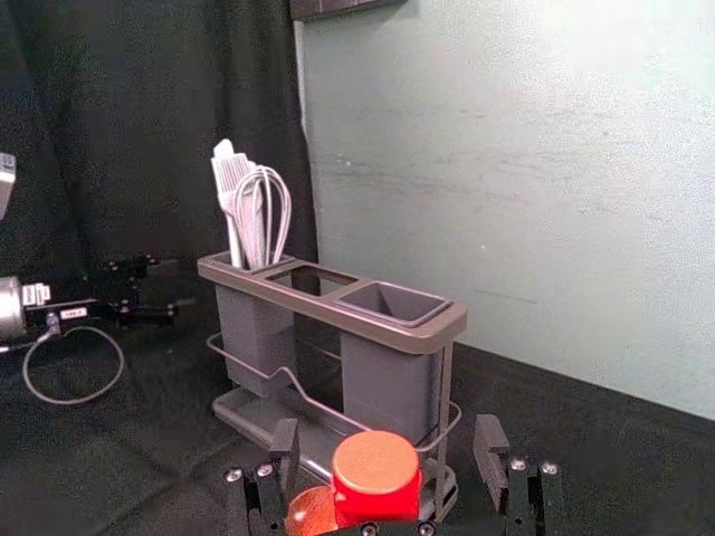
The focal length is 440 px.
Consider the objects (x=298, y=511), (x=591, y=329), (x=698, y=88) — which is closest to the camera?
(x=298, y=511)

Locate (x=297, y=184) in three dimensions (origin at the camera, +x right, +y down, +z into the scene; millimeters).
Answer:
(-136, -194, 1014)

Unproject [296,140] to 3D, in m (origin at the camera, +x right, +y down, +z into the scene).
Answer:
(-0.135, -0.290, 0.988)

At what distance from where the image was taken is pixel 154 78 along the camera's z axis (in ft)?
2.685

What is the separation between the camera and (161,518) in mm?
327

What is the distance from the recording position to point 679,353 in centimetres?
67.7

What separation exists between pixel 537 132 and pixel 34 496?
0.776m

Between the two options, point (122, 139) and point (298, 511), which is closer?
point (298, 511)

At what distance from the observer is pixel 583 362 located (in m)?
0.772

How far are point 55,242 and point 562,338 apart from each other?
36.39 inches

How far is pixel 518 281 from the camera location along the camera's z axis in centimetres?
80.4

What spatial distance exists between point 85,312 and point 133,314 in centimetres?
4.5

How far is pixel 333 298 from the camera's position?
296 mm

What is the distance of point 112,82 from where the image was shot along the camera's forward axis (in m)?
0.777

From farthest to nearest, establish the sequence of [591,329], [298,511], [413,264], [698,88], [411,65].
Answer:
[413,264] > [411,65] > [591,329] > [698,88] > [298,511]

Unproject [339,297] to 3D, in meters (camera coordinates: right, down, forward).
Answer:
(-0.012, 0.019, 0.299)

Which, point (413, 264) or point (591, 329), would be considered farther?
point (413, 264)

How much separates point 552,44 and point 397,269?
0.504 metres

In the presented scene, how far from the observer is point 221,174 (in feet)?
1.188

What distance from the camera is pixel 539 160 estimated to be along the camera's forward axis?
72.4cm

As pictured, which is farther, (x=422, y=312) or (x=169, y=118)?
(x=169, y=118)

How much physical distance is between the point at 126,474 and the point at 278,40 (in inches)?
33.52

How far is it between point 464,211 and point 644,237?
29.5 cm
